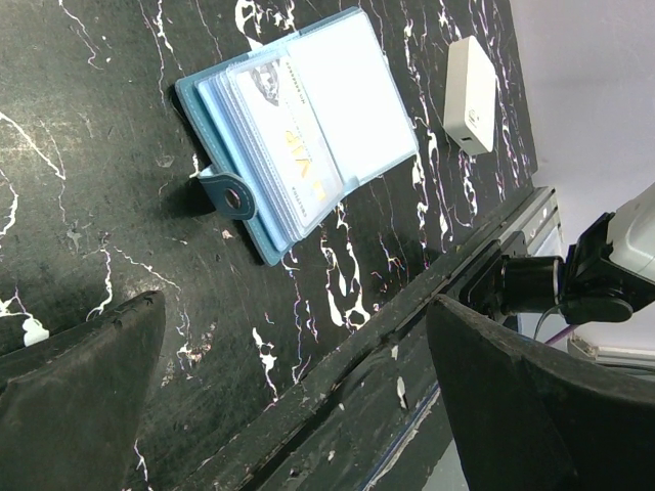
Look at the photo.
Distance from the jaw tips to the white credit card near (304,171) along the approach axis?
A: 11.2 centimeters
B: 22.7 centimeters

A

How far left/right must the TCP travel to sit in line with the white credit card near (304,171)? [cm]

0.4 centimeters to the right

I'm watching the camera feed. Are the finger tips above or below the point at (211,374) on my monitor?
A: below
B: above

B

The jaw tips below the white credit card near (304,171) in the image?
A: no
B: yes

B

